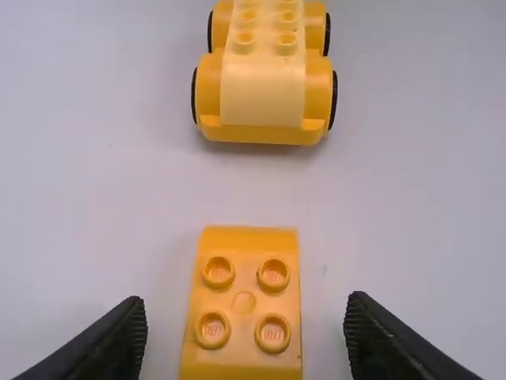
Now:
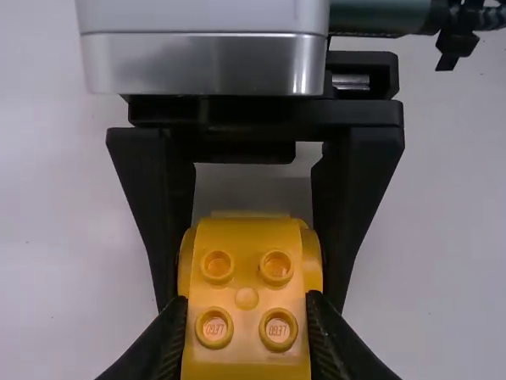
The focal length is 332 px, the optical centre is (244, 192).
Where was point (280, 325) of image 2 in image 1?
moved
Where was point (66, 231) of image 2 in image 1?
[124, 35]
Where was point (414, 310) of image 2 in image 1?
[412, 80]
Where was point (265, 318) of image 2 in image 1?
moved
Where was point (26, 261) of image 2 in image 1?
[93, 51]
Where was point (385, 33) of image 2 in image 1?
moved
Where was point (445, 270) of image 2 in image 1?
[440, 60]
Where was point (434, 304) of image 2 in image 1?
[429, 77]
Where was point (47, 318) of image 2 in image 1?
[113, 81]
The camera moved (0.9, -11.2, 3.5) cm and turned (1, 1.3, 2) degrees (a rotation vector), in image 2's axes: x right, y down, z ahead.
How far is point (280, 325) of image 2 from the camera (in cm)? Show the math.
In image 1: it moved, so can't triangulate
Depth ~ 8.5 cm
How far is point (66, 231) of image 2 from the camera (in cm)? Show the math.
In image 1: (124, 35)
Lens distortion: small
With the camera's turn undone = (124, 35) rotated by (-1, -1.3, -2) degrees = (111, 45)
Shift in y = 45 - 231 = -186 px
Pixels from centre = 45 - 192 = -147 px
Depth = (focal length * move down - pixels from centre * move ahead) / shift = (332 * (-11.2) - (-147) * 3.5) / (-186) = (-3718.4 - (-514.5)) / (-186) = -3203.9 / (-186) = 17.2 cm
